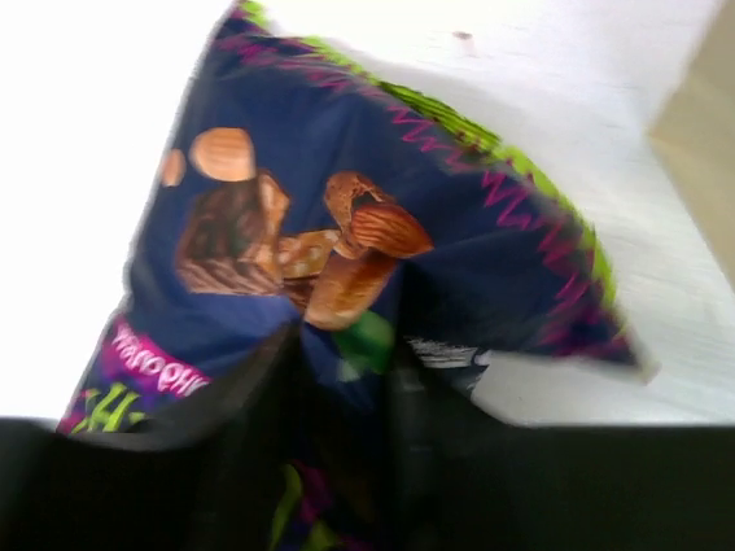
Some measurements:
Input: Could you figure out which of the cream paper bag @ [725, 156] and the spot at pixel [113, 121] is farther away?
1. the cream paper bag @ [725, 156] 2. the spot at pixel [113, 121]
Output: 2
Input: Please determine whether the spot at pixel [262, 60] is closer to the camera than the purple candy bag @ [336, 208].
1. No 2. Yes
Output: 1
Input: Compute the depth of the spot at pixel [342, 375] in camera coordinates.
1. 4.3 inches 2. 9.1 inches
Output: 1
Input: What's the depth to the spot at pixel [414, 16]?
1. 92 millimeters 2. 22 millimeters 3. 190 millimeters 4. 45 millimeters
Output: 3
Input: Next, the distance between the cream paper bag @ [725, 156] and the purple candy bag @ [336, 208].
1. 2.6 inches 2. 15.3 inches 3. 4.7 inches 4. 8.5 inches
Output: 3
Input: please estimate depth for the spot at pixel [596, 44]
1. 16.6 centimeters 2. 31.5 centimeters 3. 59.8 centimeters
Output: 1
